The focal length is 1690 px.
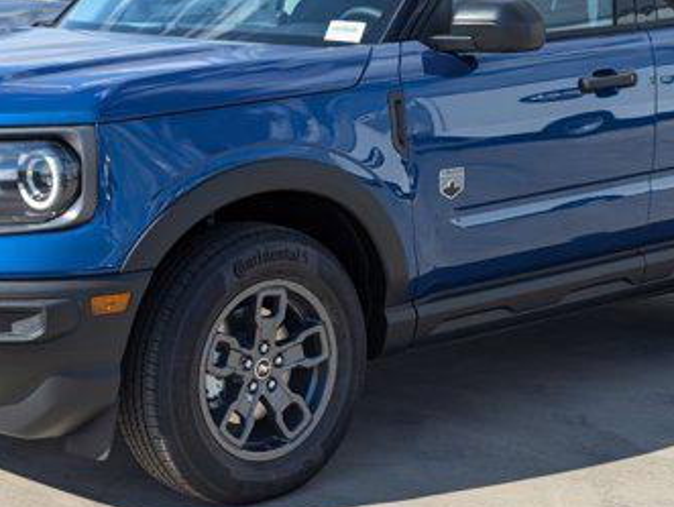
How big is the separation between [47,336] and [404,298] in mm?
1229

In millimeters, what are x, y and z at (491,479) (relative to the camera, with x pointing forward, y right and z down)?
(5049, 459, 670)

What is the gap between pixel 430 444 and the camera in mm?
5370

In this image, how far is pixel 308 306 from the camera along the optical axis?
482cm

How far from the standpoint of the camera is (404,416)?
5676 millimetres

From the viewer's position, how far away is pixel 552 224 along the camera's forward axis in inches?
212

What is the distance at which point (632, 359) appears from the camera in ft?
21.2

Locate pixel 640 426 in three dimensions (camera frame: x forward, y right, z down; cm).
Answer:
(559, 100, 57)

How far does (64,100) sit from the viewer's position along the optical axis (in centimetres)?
430

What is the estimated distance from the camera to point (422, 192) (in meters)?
4.98

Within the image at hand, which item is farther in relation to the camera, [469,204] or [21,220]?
[469,204]

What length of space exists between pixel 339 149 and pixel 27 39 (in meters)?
1.13

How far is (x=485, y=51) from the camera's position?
4.98 metres

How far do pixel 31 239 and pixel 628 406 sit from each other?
2.43 meters

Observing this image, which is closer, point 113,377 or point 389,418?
point 113,377

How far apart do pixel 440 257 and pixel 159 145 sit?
1.08 metres

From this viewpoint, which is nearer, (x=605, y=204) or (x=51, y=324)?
(x=51, y=324)

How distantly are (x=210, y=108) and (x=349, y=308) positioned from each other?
2.47ft

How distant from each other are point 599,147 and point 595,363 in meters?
1.18

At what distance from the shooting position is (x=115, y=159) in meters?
4.30

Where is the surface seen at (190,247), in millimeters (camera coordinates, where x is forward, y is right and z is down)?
(4579, -397, -17)
